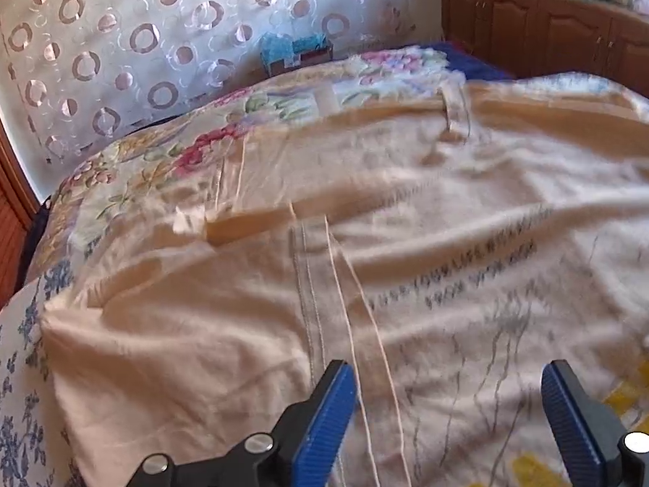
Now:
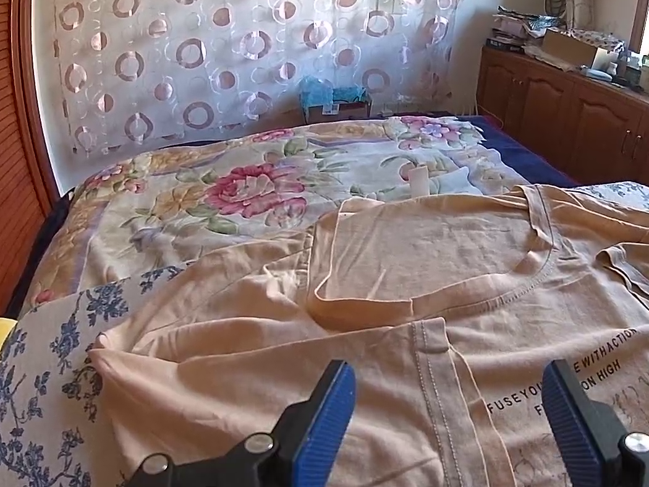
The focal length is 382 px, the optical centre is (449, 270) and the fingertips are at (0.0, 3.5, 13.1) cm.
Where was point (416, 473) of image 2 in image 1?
[281, 376]
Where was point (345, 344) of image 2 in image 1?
[230, 259]
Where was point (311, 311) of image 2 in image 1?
[208, 236]
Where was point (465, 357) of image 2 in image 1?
[347, 253]
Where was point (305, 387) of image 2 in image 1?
[193, 306]
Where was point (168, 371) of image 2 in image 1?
[94, 317]
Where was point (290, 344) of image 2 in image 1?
[181, 267]
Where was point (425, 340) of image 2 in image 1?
[305, 241]
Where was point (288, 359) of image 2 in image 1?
[181, 282]
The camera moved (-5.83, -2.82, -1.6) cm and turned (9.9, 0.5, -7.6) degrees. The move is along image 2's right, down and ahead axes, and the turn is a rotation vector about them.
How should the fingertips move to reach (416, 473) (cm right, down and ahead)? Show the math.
Same point in image 1: (281, 376)
Lens distortion: too large to triangulate
Estimated depth ≈ 14.3 cm
Right of the camera ≈ -1.4 cm
Down from the camera ≈ 8.5 cm
Offset = (right, down, depth) − fingertips = (-1.4, 8.5, 14.3) − (0.0, 3.5, 13.1) = (-1.4, 5.0, 1.2) cm
Would closing now pinch that exact spot? no
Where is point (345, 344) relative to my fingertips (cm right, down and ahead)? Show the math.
Same point in image 1: (230, 259)
Lens distortion: too large to triangulate
Estimated depth ≈ 18.0 cm
Right of the camera ≈ -5.1 cm
Down from the camera ≈ 3.7 cm
Offset = (right, down, depth) − fingertips = (-5.1, 3.7, 18.0) − (0.0, 3.5, 13.1) = (-5.1, 0.2, 4.9) cm
Would closing now pinch that exact spot? no
